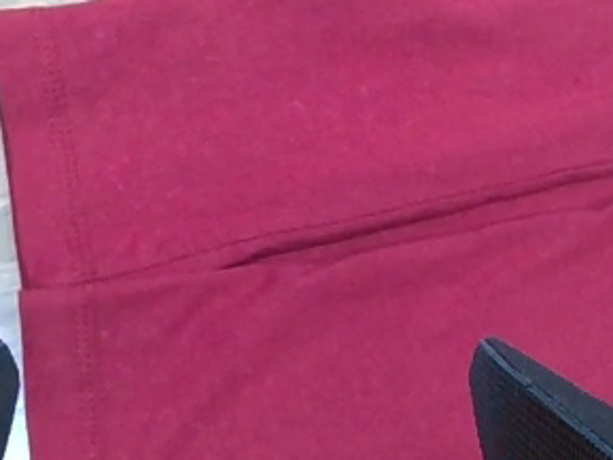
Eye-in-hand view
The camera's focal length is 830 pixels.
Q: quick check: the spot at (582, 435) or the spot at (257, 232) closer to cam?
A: the spot at (582, 435)
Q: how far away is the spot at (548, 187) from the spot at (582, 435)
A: 0.241 m
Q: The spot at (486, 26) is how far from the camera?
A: 0.346 m
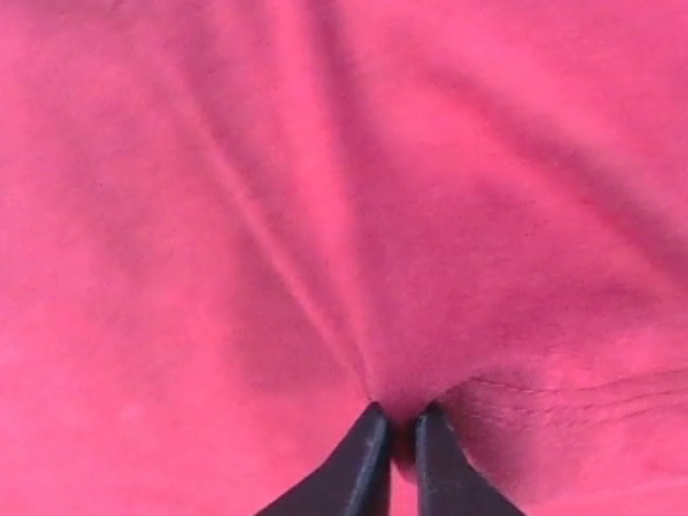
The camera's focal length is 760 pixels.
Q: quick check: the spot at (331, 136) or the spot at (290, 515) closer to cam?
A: the spot at (290, 515)
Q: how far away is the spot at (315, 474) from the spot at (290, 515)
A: 0.015 m
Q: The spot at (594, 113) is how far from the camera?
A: 0.142 m
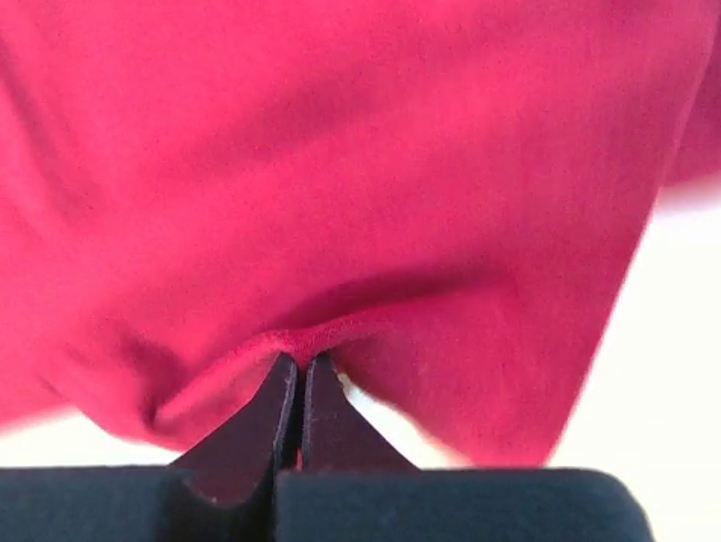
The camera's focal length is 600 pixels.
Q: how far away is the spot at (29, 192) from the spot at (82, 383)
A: 0.069 m
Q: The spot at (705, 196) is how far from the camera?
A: 0.186 m
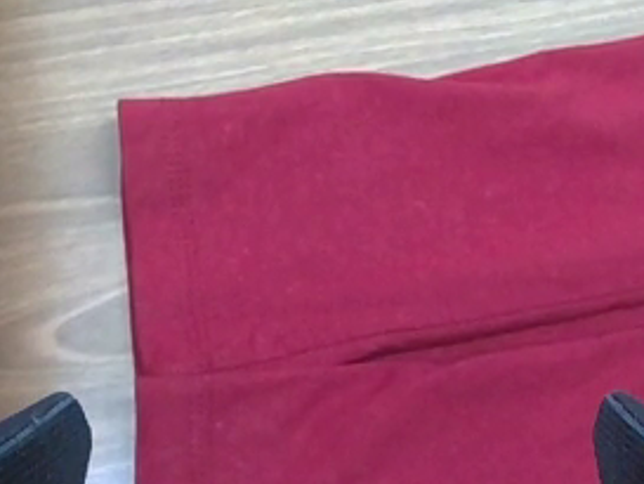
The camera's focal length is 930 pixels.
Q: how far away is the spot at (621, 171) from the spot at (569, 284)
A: 0.055 m
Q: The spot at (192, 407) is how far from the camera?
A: 0.331 m
